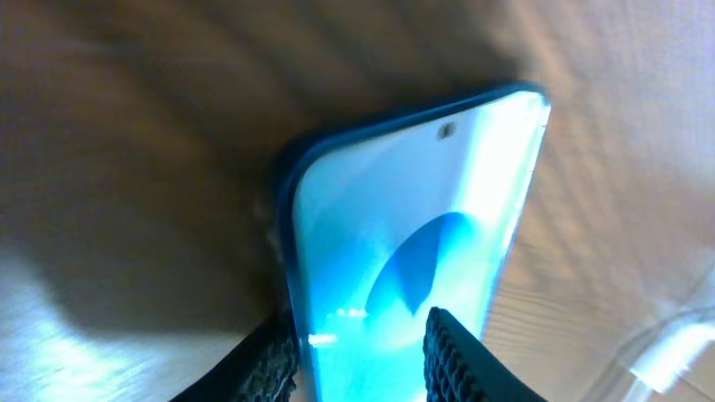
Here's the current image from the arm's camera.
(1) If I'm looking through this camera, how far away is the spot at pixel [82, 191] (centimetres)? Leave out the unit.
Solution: 6.1
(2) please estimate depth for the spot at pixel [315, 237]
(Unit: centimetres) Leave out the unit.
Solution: 8.3
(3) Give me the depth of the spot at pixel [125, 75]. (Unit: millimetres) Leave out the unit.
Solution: 56
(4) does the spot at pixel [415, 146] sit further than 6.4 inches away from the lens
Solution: no
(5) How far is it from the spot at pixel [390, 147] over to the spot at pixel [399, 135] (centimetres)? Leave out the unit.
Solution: 0.3
